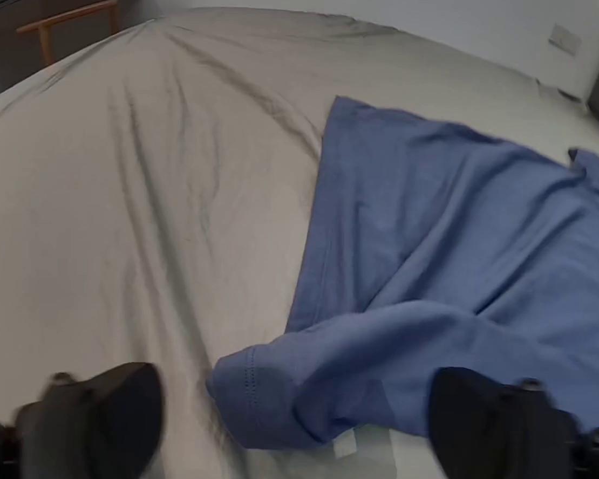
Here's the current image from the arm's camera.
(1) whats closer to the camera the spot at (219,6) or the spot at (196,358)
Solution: the spot at (196,358)
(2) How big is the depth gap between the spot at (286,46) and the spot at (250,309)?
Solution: around 43.9 centimetres
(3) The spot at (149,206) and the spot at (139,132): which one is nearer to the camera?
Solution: the spot at (149,206)
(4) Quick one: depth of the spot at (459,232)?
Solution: around 24.3 centimetres
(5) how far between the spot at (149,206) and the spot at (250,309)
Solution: around 13.3 centimetres
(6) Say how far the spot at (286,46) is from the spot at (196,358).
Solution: around 70.7 centimetres
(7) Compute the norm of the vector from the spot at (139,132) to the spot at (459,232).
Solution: around 36.3 centimetres
